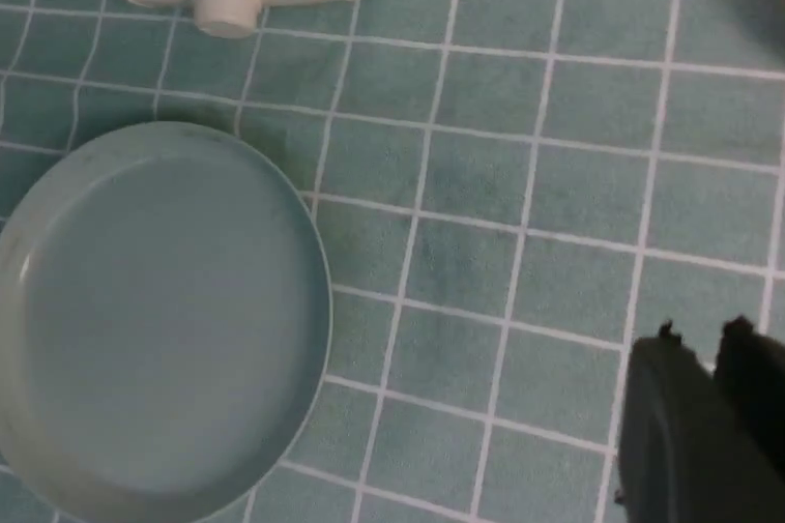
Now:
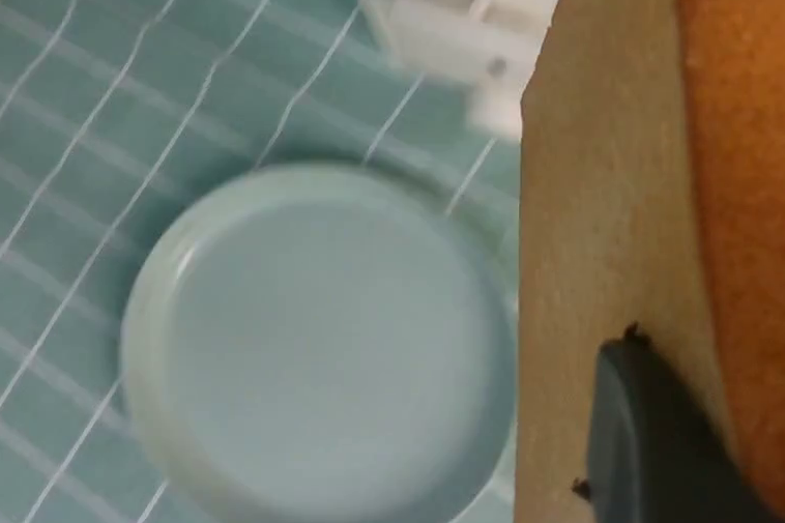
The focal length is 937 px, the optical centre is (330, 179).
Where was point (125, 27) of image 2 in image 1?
out of view
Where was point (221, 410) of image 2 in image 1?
[91, 407]
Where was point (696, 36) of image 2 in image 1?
out of view
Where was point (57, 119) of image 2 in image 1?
out of view
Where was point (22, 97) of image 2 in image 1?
out of view
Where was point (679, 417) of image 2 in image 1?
on the gripper
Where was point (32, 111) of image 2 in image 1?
out of view
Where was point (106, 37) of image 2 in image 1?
out of view
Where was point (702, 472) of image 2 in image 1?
on the gripper
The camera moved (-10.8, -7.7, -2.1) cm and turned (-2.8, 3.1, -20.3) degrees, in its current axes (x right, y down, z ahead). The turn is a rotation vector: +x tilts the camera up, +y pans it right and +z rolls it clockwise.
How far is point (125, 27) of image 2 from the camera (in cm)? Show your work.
Match in image 1: out of view, so can't triangulate
Depth by eye: about 55.1 cm
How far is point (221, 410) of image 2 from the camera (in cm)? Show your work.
Match in image 1: (91, 407)
Lens distortion: small
Without the rotation = (91, 407) rotated by (2.8, -3.1, 20.3) degrees = (-18, 257)
Shift in x = -18 - 221 = -239 px
Pixels from centre = -18 - 330 = -348 px
Depth = (focal length * move right - pixels from centre * move ahead) / shift = (937 * (-10.8) - (-348) * (-2.1)) / (-239) = (-10119.6 - 730.8) / (-239) = -10850.4 / (-239) = 45.4 cm
